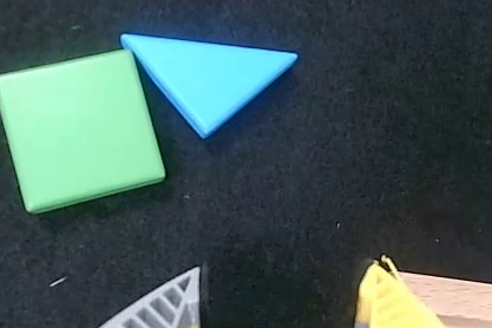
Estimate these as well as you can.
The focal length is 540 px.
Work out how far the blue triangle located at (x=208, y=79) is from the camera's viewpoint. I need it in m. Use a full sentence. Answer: The camera sees the blue triangle located at (x=208, y=79) at a depth of 0.147 m.
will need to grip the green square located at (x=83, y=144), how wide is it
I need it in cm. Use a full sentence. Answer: The physical width of the green square located at (x=83, y=144) comes out to 3.6 cm.
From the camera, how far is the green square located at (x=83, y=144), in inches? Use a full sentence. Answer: Relative to the camera, the green square located at (x=83, y=144) sits at a depth of 5.5 in.
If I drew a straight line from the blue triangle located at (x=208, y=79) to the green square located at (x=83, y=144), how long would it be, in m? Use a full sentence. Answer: From the blue triangle located at (x=208, y=79) to the green square located at (x=83, y=144) it is 0.038 m.
